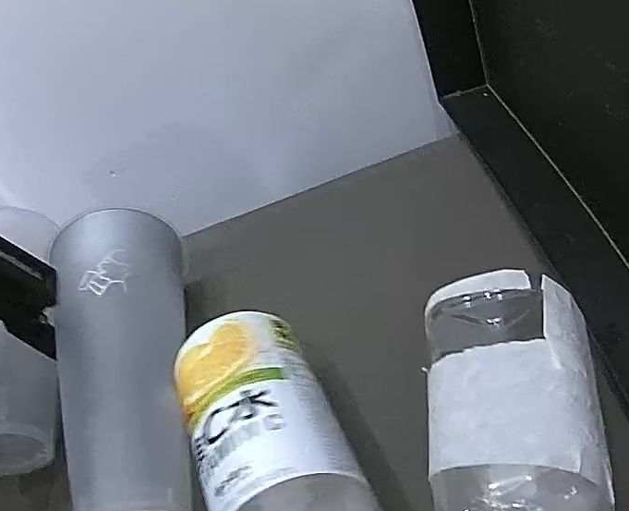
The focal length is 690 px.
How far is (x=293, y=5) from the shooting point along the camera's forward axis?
378 mm

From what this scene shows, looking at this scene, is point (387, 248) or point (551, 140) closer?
point (551, 140)

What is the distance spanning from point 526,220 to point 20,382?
0.262 m

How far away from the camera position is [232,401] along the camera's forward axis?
0.768ft

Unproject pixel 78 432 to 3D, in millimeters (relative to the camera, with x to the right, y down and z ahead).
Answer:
(-98, 71, 266)

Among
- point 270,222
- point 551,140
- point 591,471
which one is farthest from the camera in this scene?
point 270,222

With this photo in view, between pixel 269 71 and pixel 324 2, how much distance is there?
0.182ft

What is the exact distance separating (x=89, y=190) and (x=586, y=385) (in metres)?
0.360

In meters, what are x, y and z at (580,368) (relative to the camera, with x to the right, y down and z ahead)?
(0.084, 0.032, 0.203)

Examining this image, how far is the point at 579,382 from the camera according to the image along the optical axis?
19.8 cm

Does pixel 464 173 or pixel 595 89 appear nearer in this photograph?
pixel 595 89

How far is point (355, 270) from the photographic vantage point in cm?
38.7

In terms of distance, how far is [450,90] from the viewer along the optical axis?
0.400 meters

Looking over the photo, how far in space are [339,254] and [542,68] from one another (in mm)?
164

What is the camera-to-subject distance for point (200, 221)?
0.473 m

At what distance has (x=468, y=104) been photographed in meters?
0.392

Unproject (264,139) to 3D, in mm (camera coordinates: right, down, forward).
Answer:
(-31, -74, 435)

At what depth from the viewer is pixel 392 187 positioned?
0.433 m

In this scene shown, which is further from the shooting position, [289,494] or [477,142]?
[477,142]

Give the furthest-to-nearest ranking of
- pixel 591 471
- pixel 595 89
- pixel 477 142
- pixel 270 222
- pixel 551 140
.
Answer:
pixel 270 222 → pixel 477 142 → pixel 551 140 → pixel 595 89 → pixel 591 471

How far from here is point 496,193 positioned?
38.4cm

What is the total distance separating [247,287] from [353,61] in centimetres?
14.9

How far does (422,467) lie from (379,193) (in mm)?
207
